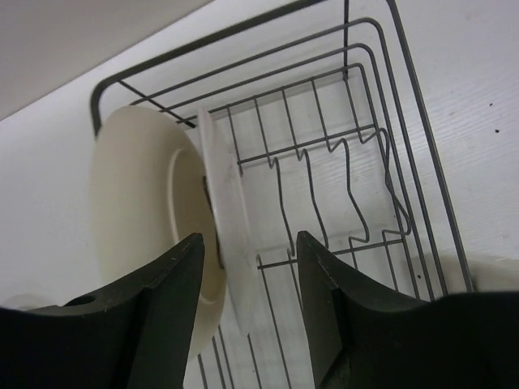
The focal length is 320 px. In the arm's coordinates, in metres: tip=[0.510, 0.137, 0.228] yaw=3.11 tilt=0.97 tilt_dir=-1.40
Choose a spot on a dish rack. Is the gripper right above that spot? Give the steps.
Dish rack: at (319, 109)
Where the gripper would land: (310, 226)
Error right in the image ≈ 0.013 m
Error up in the image ≈ 0.119 m
Image right, in the arm's axes = (cos(yaw), sin(yaw)) = (cos(3.11), sin(3.11)) = (-1.000, 0.032)
Image up, in the arm's axes = (-sin(yaw), cos(yaw)) = (-0.032, -1.000)
Move = error right × image right + error up × image up = 0.013 × (-1.000, 0.032) + 0.119 × (-0.032, -1.000) = (-0.017, -0.119) m
Target = tip + move = (0.510, 0.137) + (-0.017, -0.119) = (0.493, 0.018) m
Length of the move = √((-0.017)² + (-0.119)²) = 0.120 m
Lined up (within 0.02 m)? 0.120 ≥ 0.02, so no
